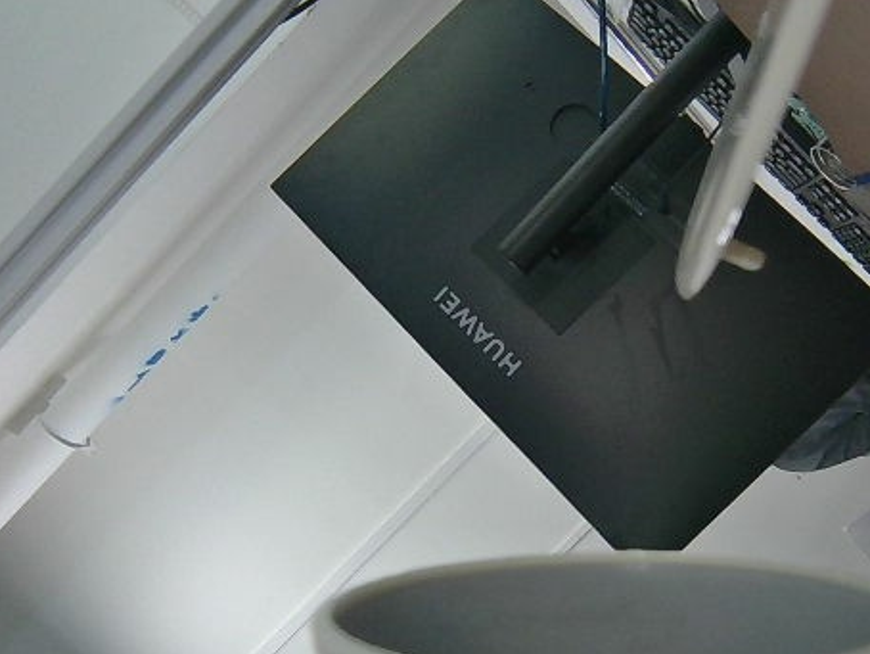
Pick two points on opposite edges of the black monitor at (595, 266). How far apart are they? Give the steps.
Actual span ≈ 52.1 cm
Opposite edges: (398, 63), (777, 454)
Span in pixels = √((777 - 398)² + (454 - 63)²) = 545 px
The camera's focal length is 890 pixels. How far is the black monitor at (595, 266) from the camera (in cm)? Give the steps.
Depth = focal length × actual span / span in pixels = 890 × 52.1 / 545 = 85.1 cm
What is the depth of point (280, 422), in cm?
258.6
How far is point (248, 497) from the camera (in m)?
2.606
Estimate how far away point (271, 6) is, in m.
0.641
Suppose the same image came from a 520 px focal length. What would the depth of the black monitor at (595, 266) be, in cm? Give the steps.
Depth = focal length × actual span / span in pixels = 520 × 52.1 / 545 = 49.7 cm
